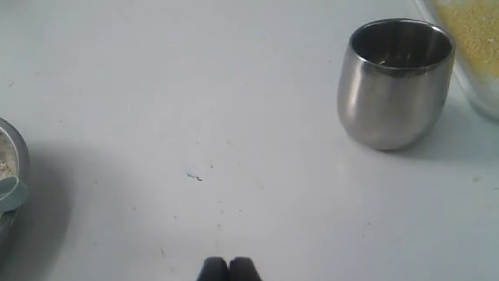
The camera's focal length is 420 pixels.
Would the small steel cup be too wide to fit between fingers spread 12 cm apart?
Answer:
nope
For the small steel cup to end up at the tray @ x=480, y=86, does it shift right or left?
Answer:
right
